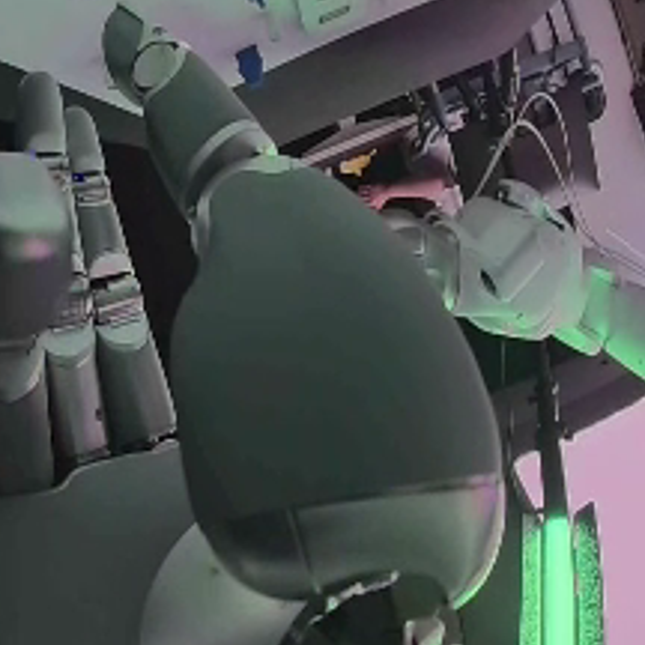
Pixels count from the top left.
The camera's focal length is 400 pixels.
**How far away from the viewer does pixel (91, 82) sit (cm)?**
21.4cm

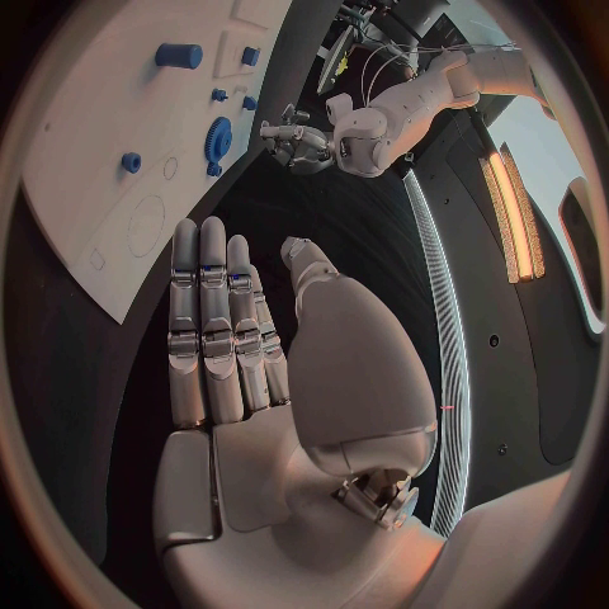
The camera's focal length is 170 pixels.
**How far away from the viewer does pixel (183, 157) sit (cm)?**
15.4cm

